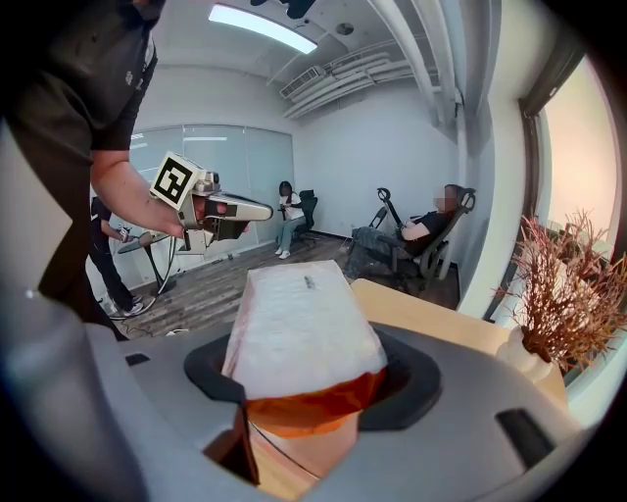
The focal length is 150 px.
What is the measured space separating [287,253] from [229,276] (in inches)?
38.16

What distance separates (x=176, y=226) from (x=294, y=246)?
106.87 inches

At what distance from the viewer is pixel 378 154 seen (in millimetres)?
1984

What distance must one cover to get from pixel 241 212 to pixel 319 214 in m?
3.148

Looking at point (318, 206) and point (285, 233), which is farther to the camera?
point (318, 206)

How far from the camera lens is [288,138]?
2779 millimetres

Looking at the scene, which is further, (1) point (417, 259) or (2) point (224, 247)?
(2) point (224, 247)

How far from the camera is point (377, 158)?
202.0 cm

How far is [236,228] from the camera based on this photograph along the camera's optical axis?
0.261 meters

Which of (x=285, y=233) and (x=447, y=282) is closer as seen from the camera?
(x=447, y=282)

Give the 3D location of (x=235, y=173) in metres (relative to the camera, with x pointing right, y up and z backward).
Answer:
(-1.400, 1.405, -2.332)

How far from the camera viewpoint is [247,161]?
2401 mm

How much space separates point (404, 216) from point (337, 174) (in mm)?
1437

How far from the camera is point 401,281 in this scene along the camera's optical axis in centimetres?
138.9

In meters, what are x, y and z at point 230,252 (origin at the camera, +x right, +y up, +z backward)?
(-1.551, -0.035, -2.590)

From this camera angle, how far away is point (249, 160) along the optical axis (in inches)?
95.23

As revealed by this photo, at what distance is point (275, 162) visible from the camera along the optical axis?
2779 mm

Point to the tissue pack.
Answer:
(299, 328)
